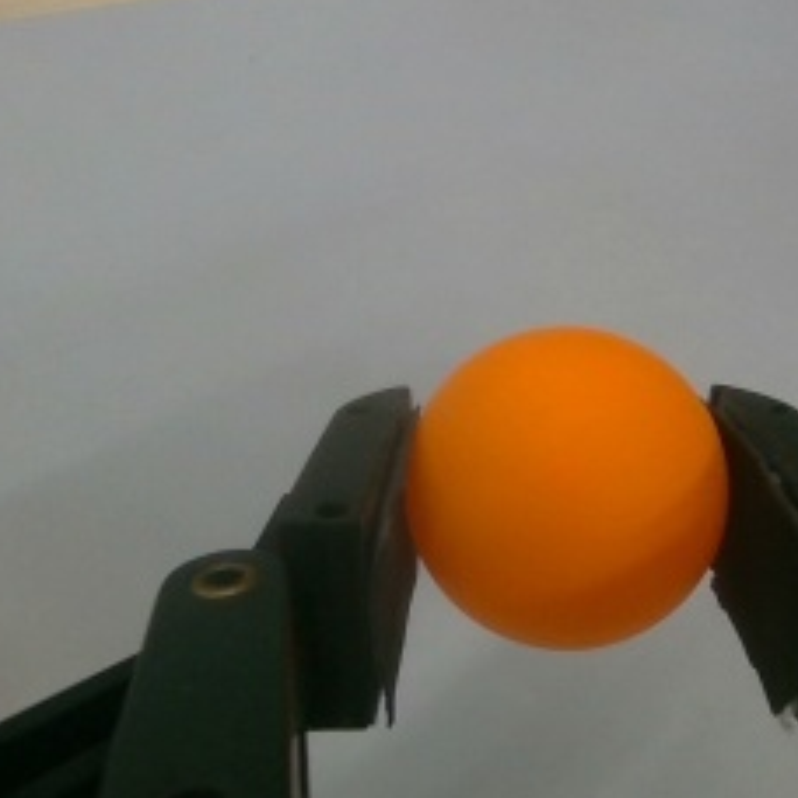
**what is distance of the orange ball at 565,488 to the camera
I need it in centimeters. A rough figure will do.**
7 cm.

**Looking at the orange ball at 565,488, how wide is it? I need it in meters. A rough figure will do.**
0.03 m.

